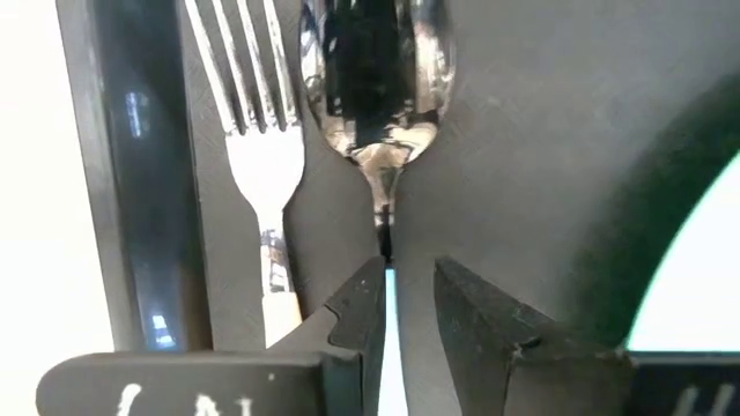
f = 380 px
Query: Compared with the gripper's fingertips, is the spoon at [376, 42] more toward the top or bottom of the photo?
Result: top
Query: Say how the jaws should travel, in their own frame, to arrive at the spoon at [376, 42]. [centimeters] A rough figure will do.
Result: 1 left, 6 up, 2 forward
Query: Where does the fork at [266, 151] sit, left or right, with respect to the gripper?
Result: left
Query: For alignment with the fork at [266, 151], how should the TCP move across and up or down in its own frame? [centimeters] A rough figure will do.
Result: 4 left, 3 up
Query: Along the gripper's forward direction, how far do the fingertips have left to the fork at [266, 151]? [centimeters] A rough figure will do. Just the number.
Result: 2
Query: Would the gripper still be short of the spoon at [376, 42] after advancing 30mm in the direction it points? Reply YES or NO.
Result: NO
